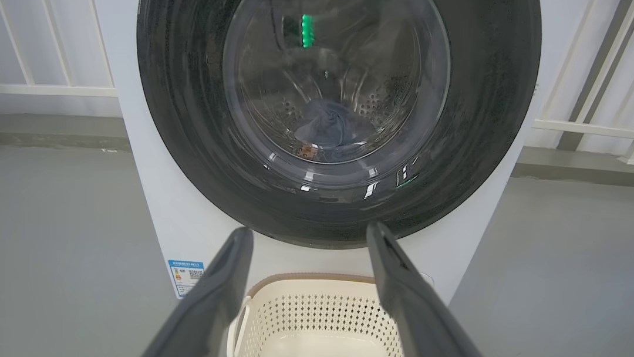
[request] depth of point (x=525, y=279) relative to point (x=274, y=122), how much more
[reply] Point (x=525, y=279) is farther by 28.1 centimeters.
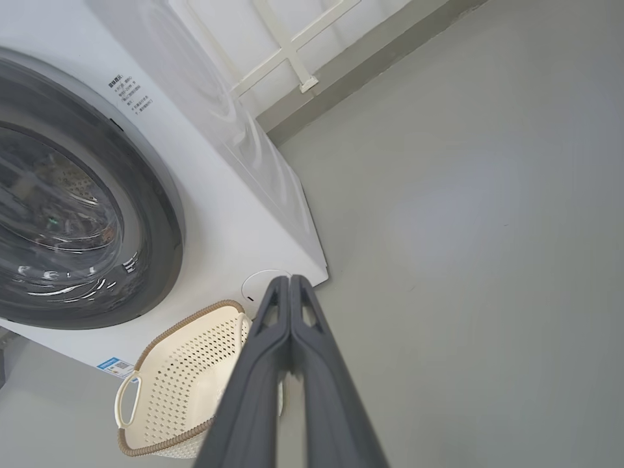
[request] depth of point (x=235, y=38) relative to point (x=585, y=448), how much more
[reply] Point (x=235, y=38) is farther by 69.7 centimeters.
